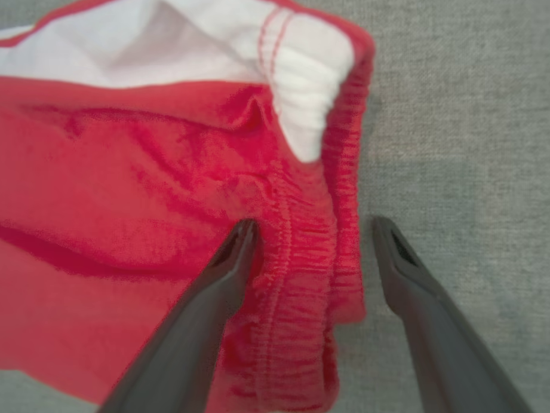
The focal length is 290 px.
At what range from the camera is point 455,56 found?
8.8 cm

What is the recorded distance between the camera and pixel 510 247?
86 mm

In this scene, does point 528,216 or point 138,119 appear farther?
point 138,119

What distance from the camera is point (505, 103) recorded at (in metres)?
0.085

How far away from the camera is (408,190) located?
0.309 feet

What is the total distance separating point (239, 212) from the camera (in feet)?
0.365

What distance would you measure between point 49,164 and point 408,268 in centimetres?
15.1

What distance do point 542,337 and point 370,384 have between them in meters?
0.059

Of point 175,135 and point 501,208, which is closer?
point 501,208

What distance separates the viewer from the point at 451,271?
0.092 metres

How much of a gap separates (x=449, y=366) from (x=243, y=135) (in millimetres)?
91

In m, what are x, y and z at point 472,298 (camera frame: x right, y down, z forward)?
(0.065, 0.030, 0.091)

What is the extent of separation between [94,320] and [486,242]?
0.507 ft

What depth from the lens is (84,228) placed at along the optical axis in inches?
5.33

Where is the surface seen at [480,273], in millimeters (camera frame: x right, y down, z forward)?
(67, 22, 89)

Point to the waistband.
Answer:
(308,276)

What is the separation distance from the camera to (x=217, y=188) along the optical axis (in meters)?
0.113
